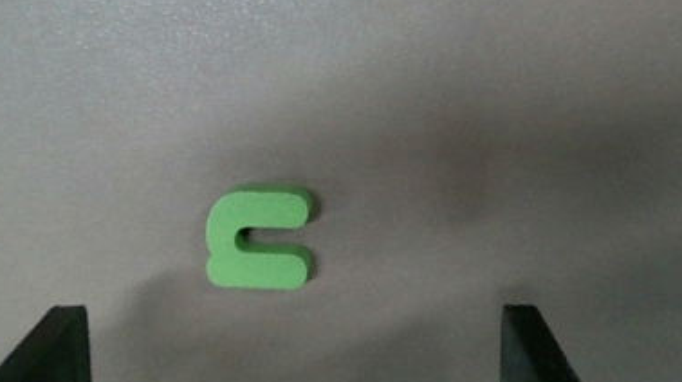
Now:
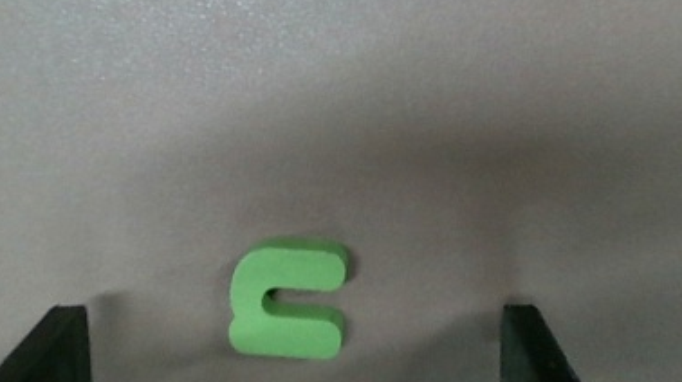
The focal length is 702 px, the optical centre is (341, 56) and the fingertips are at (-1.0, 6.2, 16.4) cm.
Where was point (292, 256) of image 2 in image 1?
[261, 199]
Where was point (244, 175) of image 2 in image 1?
[217, 131]
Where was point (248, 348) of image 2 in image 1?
[224, 282]
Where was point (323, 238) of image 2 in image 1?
[289, 183]
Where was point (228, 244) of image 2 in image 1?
[204, 191]
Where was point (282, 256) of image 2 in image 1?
[251, 199]
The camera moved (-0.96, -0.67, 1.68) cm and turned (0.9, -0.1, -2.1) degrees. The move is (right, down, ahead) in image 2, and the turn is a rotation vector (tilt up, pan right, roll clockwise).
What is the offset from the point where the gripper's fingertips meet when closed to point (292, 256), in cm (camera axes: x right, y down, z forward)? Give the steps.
Same point in image 1: (261, 199)
Lens distortion: small
Corrected for the turn = (261, 199) rotated by (-0.9, 0.1, 2.1) degrees = (257, 207)
Shift in y = 207 - 256 = -49 px
Pixels from centre = 207 - 56 = 151 px
Depth = (focal length × move down - pixels from centre × move ahead) / shift = (702 × (-0.67) - 151 × 1.68) / (-49) = (-470.34 - 253.68) / (-49) = -724.02 / (-49) = 14.8 cm
Right of the camera = (x - centre x) × depth / focal length = (292 - 341) × 14.8 / 702 = -1.0 cm
Down from the camera = (y - centre y) × depth / focal length = (256 - 56) × 14.8 / 702 = 4.2 cm
Offset = (right, down, depth) - fingertips = (-1.0, 4.2, 14.8) - (-1.0, 6.2, 16.4) = (0.0, -2.0, -1.6) cm
Between the fingers? no
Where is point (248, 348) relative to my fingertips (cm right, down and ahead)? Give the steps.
Same point in image 1: (224, 282)
Lens distortion: small
Corrected for the turn = (224, 282) rotated by (-0.9, 0.1, 2.1) degrees = (216, 290)
Shift in y = 290 - 348 = -58 px
Pixels from centre = 290 - 56 = 234 px
Depth = (focal length × move down - pixels from centre × move ahead) / shift = (702 × (-0.67) - 234 × 1.68) / (-58) = (-470.34 - 393.12) / (-58) = -863.46 / (-58) = 14.9 cm
Right of the camera = (x - centre x) × depth / focal length = (248 - 341) × 14.9 / 702 = -2.0 cm
Down from the camera = (y - centre y) × depth / focal length = (348 - 56) × 14.9 / 702 = 6.2 cm
Offset = (right, down, depth) - fingertips = (-2.0, 6.2, 14.9) - (-1.0, 6.2, 16.4) = (-1.0, 0.0, -1.5) cm
Between the fingers? yes
